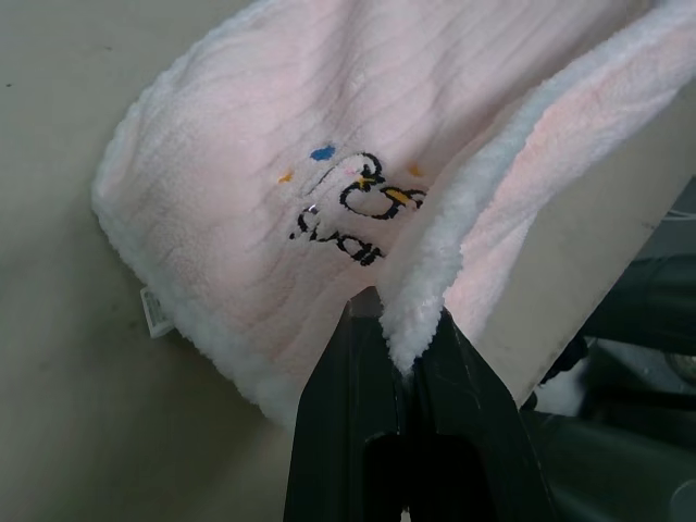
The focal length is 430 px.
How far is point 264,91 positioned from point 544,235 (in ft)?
0.414

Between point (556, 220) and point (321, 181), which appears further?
point (556, 220)

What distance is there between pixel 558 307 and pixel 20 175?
0.219 metres

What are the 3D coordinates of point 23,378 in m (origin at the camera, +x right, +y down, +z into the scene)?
(-0.104, 0.037, 0.136)

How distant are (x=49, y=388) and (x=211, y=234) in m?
0.072

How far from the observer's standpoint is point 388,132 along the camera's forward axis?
0.148 m

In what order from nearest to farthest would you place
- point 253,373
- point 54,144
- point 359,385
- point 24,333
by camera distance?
point 359,385 → point 253,373 → point 24,333 → point 54,144

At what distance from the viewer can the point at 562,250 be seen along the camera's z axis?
18.1 cm

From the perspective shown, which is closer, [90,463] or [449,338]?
[449,338]

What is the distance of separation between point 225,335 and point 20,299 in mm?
83

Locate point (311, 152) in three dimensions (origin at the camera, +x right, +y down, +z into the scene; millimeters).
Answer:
(-12, -38, 148)

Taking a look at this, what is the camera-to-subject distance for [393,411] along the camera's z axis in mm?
61

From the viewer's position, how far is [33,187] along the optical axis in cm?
16.4

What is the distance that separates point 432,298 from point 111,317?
119 millimetres

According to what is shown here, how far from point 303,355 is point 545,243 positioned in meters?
0.122

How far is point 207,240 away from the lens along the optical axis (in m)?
0.132

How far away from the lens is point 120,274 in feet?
0.488

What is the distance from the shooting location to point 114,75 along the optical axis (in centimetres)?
18.8

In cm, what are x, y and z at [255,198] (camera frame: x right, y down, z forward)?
(-3.0, -2.1, 14.0)

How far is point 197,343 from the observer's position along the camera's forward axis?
0.126 m

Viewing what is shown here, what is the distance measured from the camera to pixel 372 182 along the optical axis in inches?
5.53

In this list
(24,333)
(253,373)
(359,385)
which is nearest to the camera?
(359,385)

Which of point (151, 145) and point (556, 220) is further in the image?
point (556, 220)
